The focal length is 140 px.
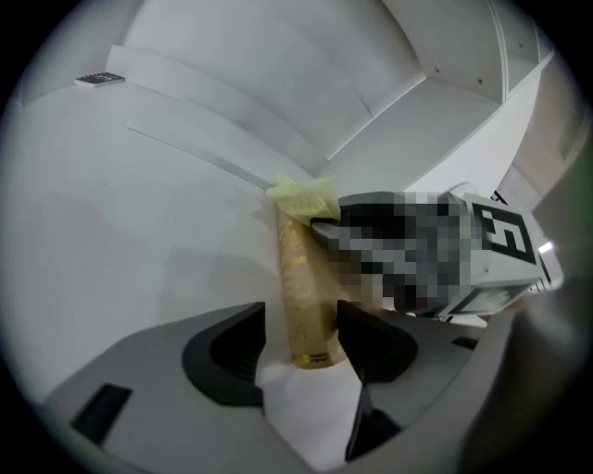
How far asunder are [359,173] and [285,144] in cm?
20.2

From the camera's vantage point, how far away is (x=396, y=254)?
0.320 ft

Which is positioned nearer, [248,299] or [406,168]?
[248,299]

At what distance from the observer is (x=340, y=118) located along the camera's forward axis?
31.2 centimetres

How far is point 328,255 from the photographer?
14.5cm

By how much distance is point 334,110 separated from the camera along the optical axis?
0.960 feet

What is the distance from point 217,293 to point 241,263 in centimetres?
3.6

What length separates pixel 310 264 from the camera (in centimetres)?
12.5

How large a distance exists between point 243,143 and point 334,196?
21.9 cm

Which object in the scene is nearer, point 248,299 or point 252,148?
point 248,299

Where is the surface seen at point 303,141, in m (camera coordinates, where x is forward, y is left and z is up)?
(0.334, -0.013, 0.257)

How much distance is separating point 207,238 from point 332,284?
4.84 inches

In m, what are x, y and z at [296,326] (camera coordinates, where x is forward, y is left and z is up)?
(0.102, 0.001, -0.073)

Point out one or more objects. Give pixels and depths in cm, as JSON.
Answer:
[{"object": "book", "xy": [299, 278], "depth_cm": 12.1}]

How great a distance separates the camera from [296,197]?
0.402 feet

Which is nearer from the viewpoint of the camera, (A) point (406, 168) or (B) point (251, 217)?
(B) point (251, 217)

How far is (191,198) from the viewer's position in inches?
4.55

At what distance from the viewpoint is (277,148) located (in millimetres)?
328
